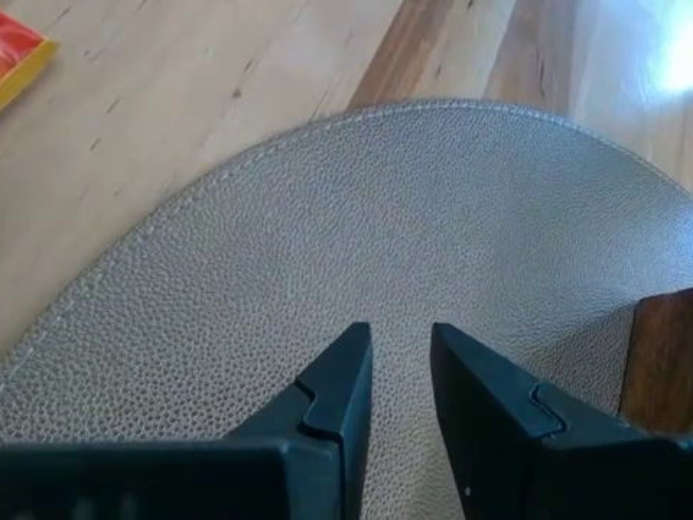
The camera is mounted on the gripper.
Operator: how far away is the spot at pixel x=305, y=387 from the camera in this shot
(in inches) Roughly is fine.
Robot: It's roughly 3 inches from the lens.
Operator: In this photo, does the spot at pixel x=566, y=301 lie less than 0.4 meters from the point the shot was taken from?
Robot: Yep
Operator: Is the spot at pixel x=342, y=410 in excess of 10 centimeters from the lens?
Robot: Nope
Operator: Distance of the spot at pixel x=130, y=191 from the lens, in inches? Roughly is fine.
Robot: The depth is 5 inches.
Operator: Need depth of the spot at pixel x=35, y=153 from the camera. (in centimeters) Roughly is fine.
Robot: Roughly 11 centimeters from the viewpoint.
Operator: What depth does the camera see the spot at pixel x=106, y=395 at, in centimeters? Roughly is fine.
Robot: It's 11 centimeters away.
